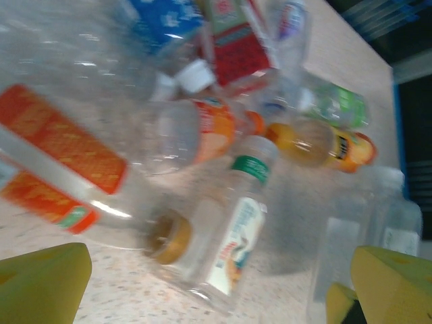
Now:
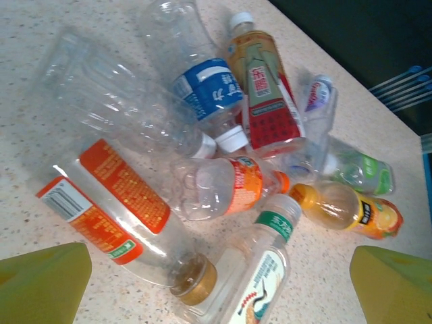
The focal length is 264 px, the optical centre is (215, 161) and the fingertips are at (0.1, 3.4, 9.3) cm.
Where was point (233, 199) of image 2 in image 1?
[203, 145]
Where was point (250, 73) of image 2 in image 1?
out of view
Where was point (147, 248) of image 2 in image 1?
[104, 212]
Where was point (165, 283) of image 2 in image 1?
[134, 246]
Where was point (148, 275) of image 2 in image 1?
[113, 240]
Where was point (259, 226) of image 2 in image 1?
[234, 172]
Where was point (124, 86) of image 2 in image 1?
[37, 6]
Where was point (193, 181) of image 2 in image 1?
[153, 129]
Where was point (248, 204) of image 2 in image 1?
[219, 150]
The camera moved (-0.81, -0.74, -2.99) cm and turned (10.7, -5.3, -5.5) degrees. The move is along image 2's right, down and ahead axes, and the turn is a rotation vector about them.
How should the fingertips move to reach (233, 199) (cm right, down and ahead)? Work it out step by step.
In image 1: (203, 145)
Lens distortion: small
With the camera's turn undone = (203, 145) rotated by (-10.7, 5.3, 5.5) degrees = (227, 195)
Shift in x = 227 - 233 = -6 px, too small to triangulate
Depth by eye ≈ 23.8 cm
Right of the camera = (x - centre x) * depth / focal length = (233 - 215) * 23.8 / 264 = 1.6 cm
Down from the camera = (y - centre y) * depth / focal length = (199 - 161) * 23.8 / 264 = 3.4 cm
Offset = (right, down, depth) - fingertips = (1.6, 3.4, 23.8) - (0.1, 3.4, 9.3) = (1.5, 0.0, 14.5) cm
Between the fingers? no
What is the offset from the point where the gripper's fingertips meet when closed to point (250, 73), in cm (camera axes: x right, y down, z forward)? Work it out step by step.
In image 1: out of view, so can't triangulate
Depth by eye ≈ 29.1 cm
Right of the camera = (x - centre x) * depth / focal length = (250 - 215) * 29.1 / 264 = 3.9 cm
Down from the camera = (y - centre y) * depth / focal length = (73 - 161) * 29.1 / 264 = -9.7 cm
Offset = (right, down, depth) - fingertips = (3.9, -9.7, 29.1) - (0.1, 3.4, 9.3) = (3.8, -13.1, 19.8) cm
Between the fingers? no
